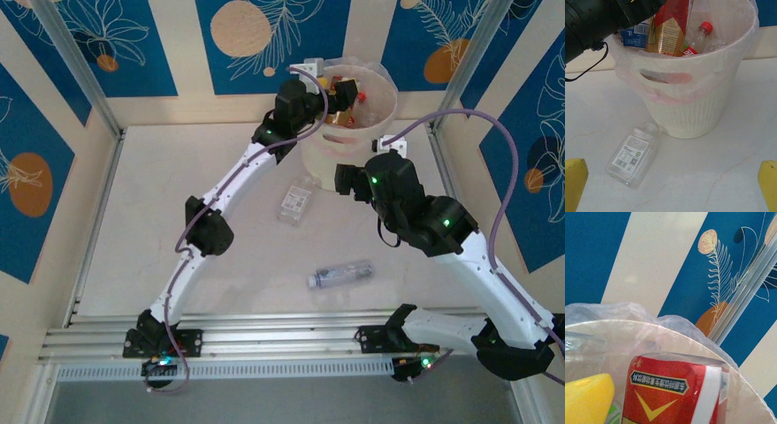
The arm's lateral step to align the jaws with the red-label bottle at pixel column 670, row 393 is 1.5 centimetres to the left.
